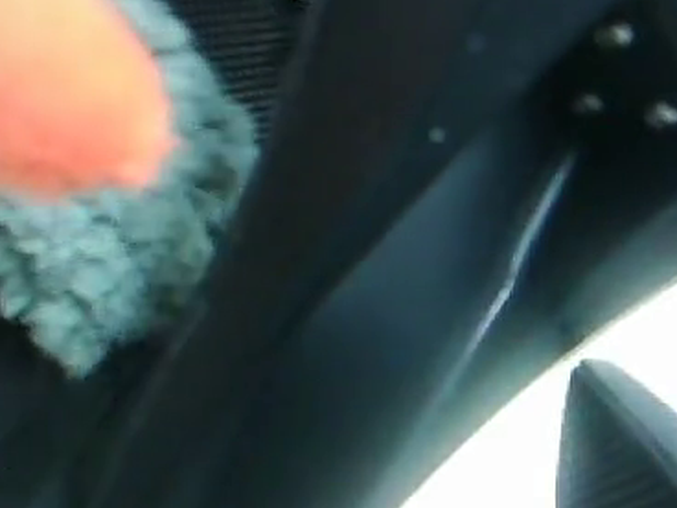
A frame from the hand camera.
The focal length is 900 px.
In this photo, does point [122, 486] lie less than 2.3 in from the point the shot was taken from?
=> No.
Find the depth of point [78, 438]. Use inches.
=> It's roughly 3.6 in from the lens.
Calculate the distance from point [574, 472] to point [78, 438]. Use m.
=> About 0.059 m apart.
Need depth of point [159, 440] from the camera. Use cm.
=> Roughly 8.6 cm.
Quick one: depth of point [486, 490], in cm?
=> It's roughly 25.4 cm from the lens.
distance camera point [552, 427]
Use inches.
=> The camera is 11.3 in from point [552, 427].
